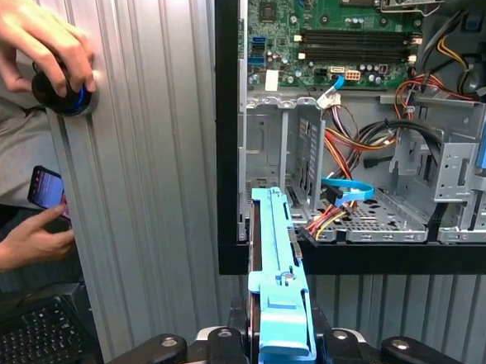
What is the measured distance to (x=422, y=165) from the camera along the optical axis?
0.411 metres

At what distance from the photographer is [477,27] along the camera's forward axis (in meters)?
0.420

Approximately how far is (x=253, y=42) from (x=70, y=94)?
24.0 centimetres

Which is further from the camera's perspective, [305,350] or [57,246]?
[57,246]

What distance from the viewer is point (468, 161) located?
0.312 metres

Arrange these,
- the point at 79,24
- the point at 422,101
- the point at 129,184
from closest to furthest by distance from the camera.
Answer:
the point at 422,101 < the point at 79,24 < the point at 129,184

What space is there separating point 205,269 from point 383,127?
0.343 m

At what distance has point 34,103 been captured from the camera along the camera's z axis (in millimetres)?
719

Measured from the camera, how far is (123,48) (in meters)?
0.436

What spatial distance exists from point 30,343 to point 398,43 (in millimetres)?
843

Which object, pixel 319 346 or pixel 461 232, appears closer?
pixel 319 346

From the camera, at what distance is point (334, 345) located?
10.0 centimetres

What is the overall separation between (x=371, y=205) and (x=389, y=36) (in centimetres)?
21.8

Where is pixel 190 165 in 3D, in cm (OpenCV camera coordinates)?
(-7.7, -2.4, 48.2)

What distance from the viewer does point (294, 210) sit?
35.8cm

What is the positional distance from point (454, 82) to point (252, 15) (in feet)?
0.943

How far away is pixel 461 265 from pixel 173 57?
0.423m

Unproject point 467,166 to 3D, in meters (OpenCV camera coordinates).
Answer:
(0.221, -0.015, 0.314)

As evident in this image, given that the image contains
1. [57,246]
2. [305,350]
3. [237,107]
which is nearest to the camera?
[305,350]

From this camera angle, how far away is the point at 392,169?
0.423m

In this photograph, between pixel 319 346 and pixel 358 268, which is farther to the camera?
pixel 358 268

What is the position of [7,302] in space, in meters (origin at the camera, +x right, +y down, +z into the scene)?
(-0.478, 0.246, 0.665)

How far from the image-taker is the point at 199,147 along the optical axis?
0.475 meters
